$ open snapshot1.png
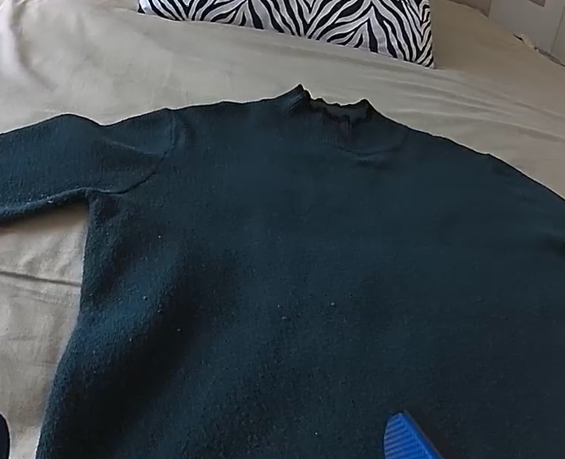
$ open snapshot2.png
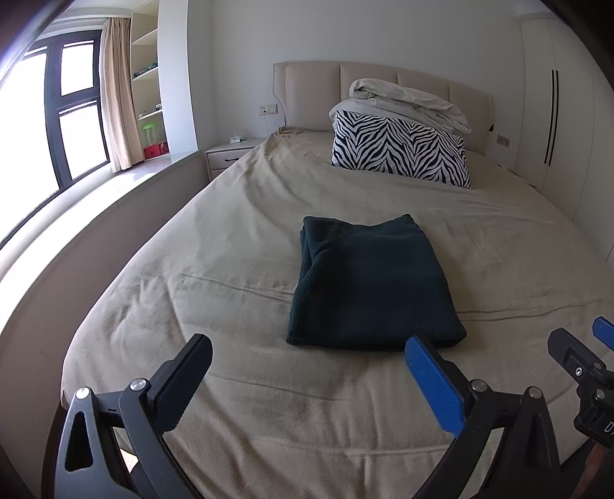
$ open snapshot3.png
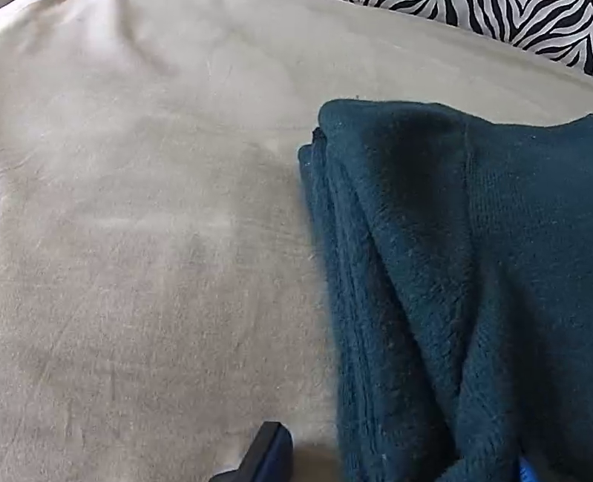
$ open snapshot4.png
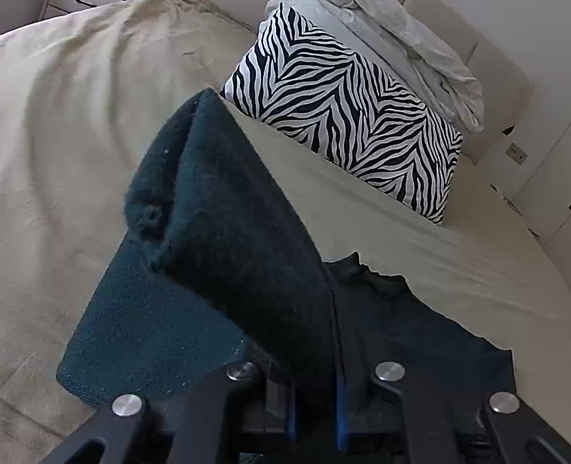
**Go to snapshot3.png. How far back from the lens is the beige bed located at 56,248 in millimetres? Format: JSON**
{"answer_mm": 153}

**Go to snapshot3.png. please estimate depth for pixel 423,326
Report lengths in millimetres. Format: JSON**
{"answer_mm": 132}

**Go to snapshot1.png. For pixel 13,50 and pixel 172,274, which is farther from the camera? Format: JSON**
{"answer": "pixel 13,50"}

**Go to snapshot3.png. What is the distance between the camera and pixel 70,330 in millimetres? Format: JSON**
{"answer_mm": 128}

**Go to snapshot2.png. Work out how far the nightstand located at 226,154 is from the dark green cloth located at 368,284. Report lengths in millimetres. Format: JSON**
{"answer_mm": 1837}

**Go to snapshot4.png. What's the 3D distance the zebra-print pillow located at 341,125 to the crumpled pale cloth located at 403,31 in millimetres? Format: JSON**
{"answer_mm": 357}

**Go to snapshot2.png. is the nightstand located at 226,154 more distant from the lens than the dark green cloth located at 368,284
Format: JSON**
{"answer": true}

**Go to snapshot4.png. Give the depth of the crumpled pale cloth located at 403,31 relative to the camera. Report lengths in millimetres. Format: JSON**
{"answer_mm": 853}

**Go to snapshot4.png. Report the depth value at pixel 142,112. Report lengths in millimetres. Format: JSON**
{"answer_mm": 518}

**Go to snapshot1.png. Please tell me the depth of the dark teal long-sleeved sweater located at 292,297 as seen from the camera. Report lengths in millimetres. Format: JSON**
{"answer_mm": 307}

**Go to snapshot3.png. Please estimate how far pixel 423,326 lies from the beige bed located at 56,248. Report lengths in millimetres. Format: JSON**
{"answer_mm": 132}

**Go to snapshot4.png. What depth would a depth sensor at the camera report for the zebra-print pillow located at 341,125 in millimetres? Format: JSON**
{"answer_mm": 784}

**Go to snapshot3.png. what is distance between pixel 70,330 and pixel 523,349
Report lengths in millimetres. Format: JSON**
{"answer_mm": 145}

